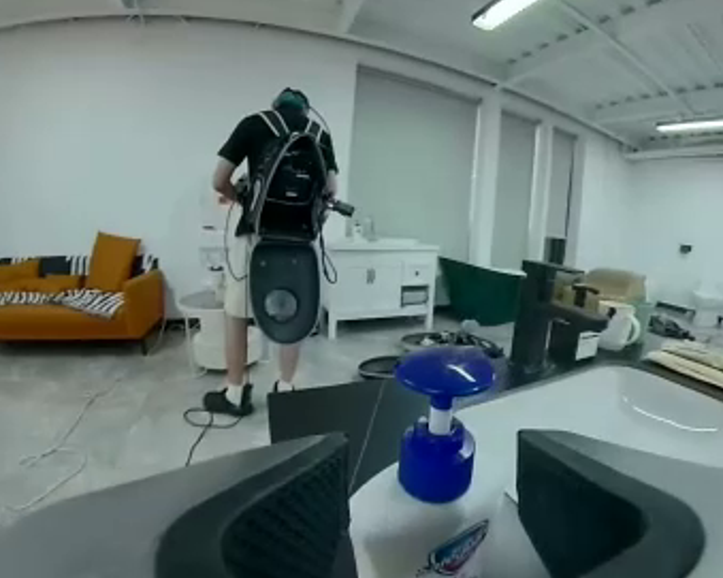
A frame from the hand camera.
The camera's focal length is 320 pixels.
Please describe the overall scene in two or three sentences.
The scene is a bright indoor space with white walls, a grey floor and ceiling lights, viewed from between two dark gripper jaws with a blue-topped pump dispenser in front of them. A person with a large backpack stands facing away, near a white cabinet and a dark green tub. An orange sofa with cushions and a striped textile is on the left, and assorted items rest on a counter on the right.
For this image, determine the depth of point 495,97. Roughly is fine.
3.2 metres
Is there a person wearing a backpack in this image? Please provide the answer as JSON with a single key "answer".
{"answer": "yes"}
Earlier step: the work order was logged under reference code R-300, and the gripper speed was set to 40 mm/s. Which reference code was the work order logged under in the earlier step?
The work order was logged under reference code R-300.
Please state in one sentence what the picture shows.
The picture shows a pump dispenser with a blue top between two dark gripper jaws, with a person wearing a backpack standing in a white-walled room behind it.
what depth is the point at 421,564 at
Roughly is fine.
0.1 metres
